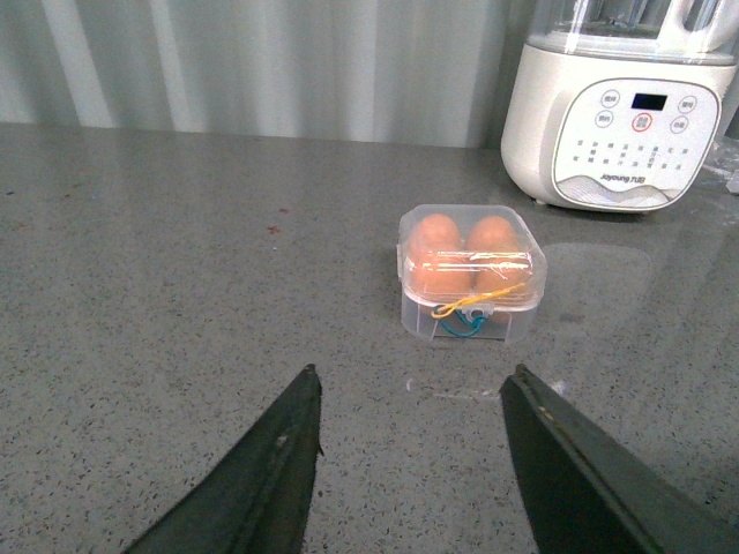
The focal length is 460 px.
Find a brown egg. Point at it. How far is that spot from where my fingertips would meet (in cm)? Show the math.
Where the fingertips would meet: pixel (409, 381), depth: about 10.2 cm
Brown egg: pixel (440, 276), depth: about 31.0 cm
Forward = object depth - fingertip depth = 31.0 - 10.2 = 20.8 cm
Right of the fingertips: about 3.9 cm
Down from the fingertips: about -2.6 cm
Straight-line distance = sqrt(forward^2 + right^2 + down^2) = sqrt(20.8^2 + 3.9^2 + (-2.6)^2) = 21.3 cm
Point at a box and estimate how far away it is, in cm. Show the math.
Position in the image: (470, 260)
Edges: (397, 272), (545, 274)
Apparent size = sqrt((545 - 397)^2 + (274 - 272)^2) = 148 px
True size: about 10.2 cm
Depth = focal length * true size / apparent size = 460 * 10.2 / 148 = 31.7 cm
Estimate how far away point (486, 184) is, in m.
0.61
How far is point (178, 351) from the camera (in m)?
0.31
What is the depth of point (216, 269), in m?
0.39
